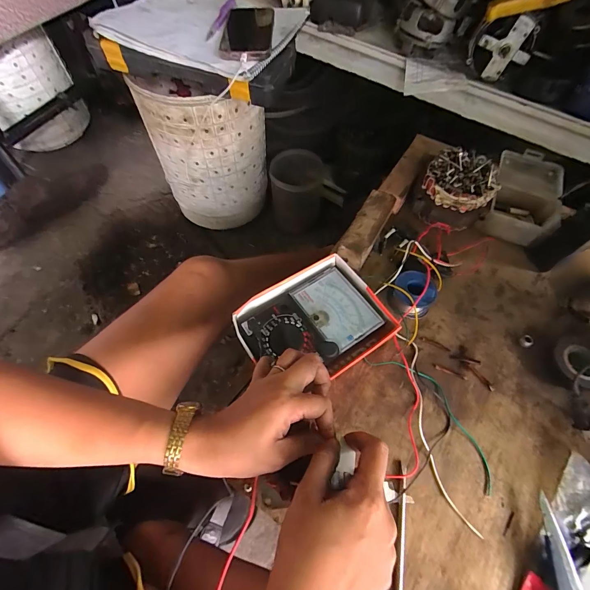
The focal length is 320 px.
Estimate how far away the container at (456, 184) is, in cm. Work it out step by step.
Opposite edges: (421, 185), (499, 185)
Physical size ~ 11.0 cm
Size in the image = 499 - 421 = 78 px
Distance from the camera = focal length * physical size / size in the image = 320 * 11.0 / 78 = 45.1 cm
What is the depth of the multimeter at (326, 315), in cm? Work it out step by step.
Opposite edges: (253, 362), (367, 284)
Physical size ~ 16.8 cm
Size in the image = sqrt((367 - 253)**2 + (362 - 284)**2) = 138 px
Distance from the camera = focal length * physical size / size in the image = 320 * 16.8 / 138 = 39.0 cm
